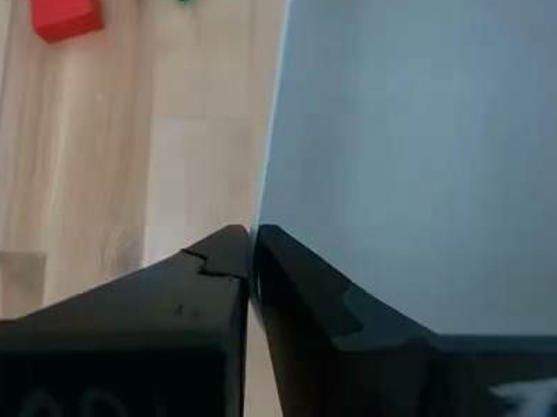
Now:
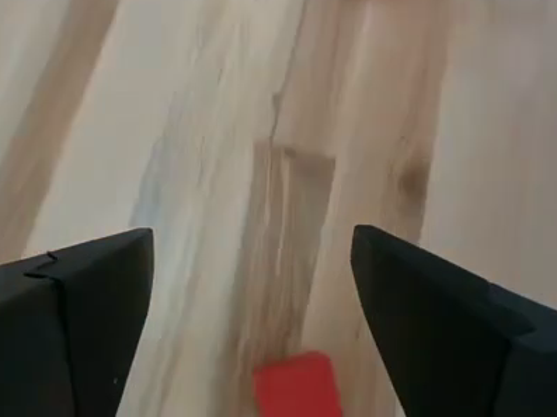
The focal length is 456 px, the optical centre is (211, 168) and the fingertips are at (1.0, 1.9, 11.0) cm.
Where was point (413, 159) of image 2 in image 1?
[124, 236]
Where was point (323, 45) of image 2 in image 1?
[25, 122]
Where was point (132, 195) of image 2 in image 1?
out of view
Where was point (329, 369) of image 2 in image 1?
out of view
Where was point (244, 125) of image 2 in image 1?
out of view
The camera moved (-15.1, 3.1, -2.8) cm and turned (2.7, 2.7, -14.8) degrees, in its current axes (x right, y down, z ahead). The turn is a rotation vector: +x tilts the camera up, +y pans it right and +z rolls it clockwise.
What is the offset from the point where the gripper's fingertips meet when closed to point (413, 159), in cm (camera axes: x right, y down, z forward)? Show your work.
Match in image 1: (124, 236)
Lens distortion: small
Without the rotation = (124, 236) rotated by (-2.7, -2.7, 14.8) degrees = (83, 231)
Parallax in x = 83 - 413 = -330 px
Pixels from centre = 83 - 211 = -128 px
Depth = (focal length * move right - pixels from centre * move ahead) / parallax = (456 * (-15.1) - (-128) * (-2.8)) / (-330) = (-6885.6 - 358.4) / (-330) = -7244 / (-330) = 22.0 cm
Right of the camera = (x - centre x) * depth / focal length = (413 - 211) * 22.0 / 456 = 9.7 cm
Down from the camera = (y - centre y) * depth / focal length = (159 - 168) * 22.0 / 456 = -0.4 cm
From the fingertips = (right, down, depth) - fingertips = (9.7, -0.4, 22.0) - (1.0, 1.9, 11.0) = (8.7, -2.3, 11.0) cm
Between the fingers? no
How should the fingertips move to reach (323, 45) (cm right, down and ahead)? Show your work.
Match in image 1: (25, 122)
Lens distortion: small
Without the rotation = (25, 122) rotated by (-2.7, -2.7, 14.8) degrees = (16, 93)
Parallax in x = 16 - 323 = -307 px
Pixels from centre = 16 - 211 = -195 px
Depth = (focal length * move right - pixels from centre * move ahead) / parallax = (456 * (-15.1) - (-195) * (-2.8)) / (-307) = (-6885.6 - 546) / (-307) = -7431.6 / (-307) = 24.2 cm
Right of the camera = (x - centre x) * depth / focal length = (323 - 211) * 24.2 / 456 = 5.9 cm
Down from the camera = (y - centre y) * depth / focal length = (45 - 168) * 24.2 / 456 = -6.5 cm
From the fingertips = (right, down, depth) - fingertips = (5.9, -6.5, 24.2) - (1.0, 1.9, 11.0) = (4.9, -8.4, 13.2) cm
Between the fingers? no
